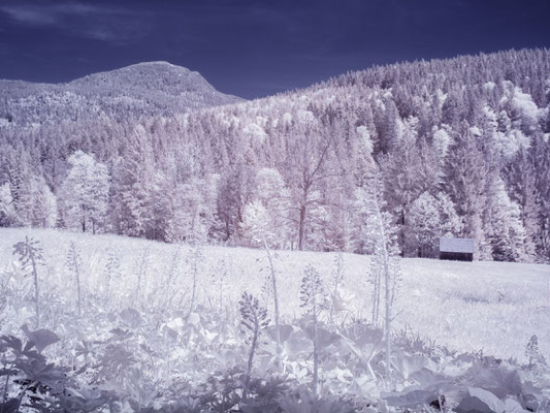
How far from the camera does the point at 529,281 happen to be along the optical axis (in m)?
20.2

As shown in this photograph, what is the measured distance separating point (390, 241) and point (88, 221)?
2325 inches

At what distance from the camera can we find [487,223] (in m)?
43.6

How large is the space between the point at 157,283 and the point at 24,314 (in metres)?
3.04

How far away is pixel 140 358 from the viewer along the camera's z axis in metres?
2.53

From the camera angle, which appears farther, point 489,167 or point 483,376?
point 489,167

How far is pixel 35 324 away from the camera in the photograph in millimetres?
2925

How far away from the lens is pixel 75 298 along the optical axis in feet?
13.9

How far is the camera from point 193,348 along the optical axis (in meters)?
2.83

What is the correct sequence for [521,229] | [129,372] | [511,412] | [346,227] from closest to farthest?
1. [511,412]
2. [129,372]
3. [346,227]
4. [521,229]

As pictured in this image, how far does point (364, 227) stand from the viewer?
11.4 feet

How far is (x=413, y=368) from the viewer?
2.22 m

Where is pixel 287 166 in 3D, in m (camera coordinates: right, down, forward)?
(1.79, -5.78, 55.59)

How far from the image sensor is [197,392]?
1.83 meters

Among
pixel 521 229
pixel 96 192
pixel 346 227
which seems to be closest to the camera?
pixel 346 227

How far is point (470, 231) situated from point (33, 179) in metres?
79.6

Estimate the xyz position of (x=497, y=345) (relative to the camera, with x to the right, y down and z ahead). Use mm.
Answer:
(4388, 2734, 7574)

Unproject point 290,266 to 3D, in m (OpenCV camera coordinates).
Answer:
(0.55, 2.15, 13.62)

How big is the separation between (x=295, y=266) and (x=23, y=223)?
50540mm

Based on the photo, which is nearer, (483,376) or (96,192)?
(483,376)

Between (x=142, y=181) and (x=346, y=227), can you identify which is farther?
(x=142, y=181)

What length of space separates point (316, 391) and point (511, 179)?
6276 cm

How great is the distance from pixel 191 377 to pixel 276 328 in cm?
61
